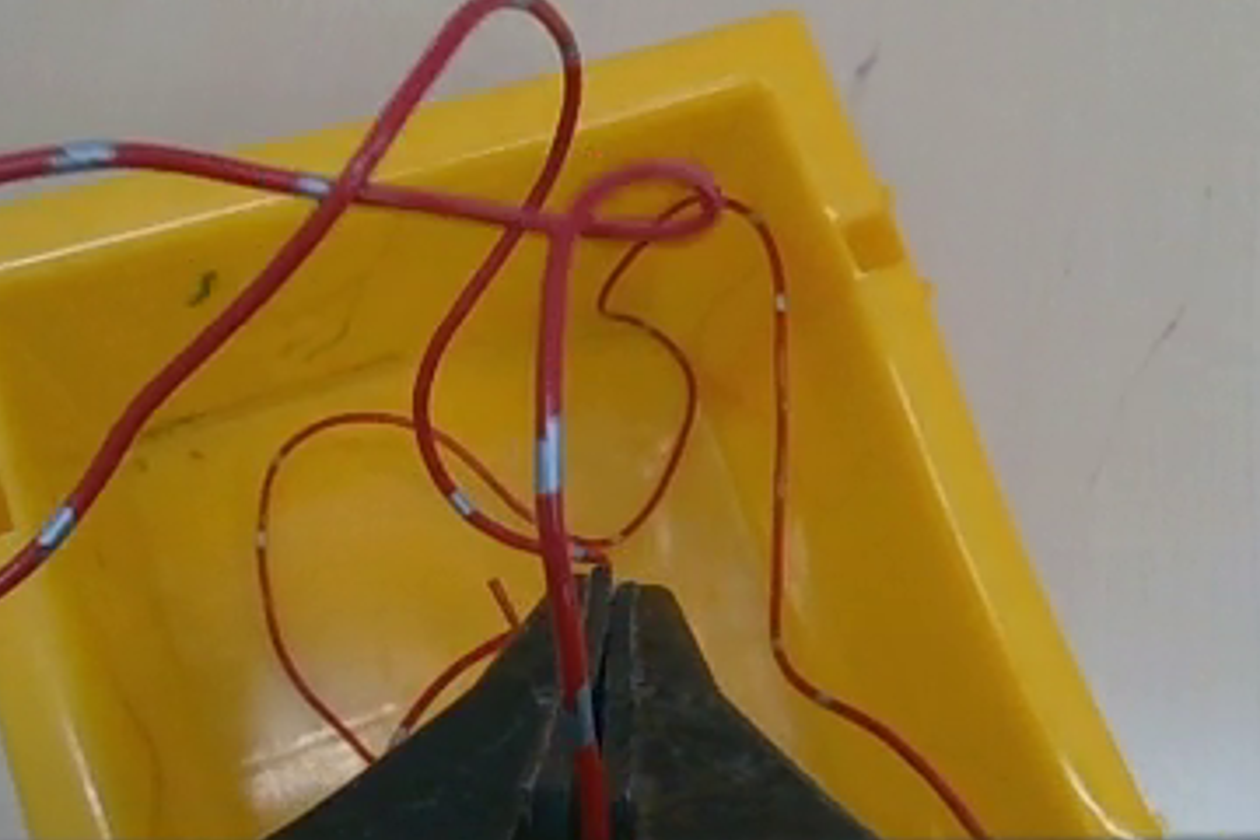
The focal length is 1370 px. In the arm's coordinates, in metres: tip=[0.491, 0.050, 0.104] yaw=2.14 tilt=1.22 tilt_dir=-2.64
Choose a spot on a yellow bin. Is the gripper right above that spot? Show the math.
Yellow bin: at (232, 761)
Spot straight below the gripper: (538, 714)
Error right in the picture ≈ -0.049 m
Error up in the picture ≈ -0.009 m
Picture right, in the arm's axes = (cos(yaw), sin(yaw)) = (cos(2.14), sin(2.14)) = (-0.539, 0.842)
Picture up, in the arm's axes = (-sin(yaw), cos(yaw)) = (-0.842, -0.539)
Move = error right · picture right + error up · picture up = -0.049 · (-0.539, 0.842) + (-0.009) · (-0.842, -0.539) = (0.034, -0.036) m
New position = tip + move = (0.491, 0.050) + (0.034, -0.036) = (0.525, 0.014) m
Distance to move = √(0.034² + (-0.036)²) = 0.050 m
Lined up (within 0.02 m)? 0.050 ≥ 0.02, so no
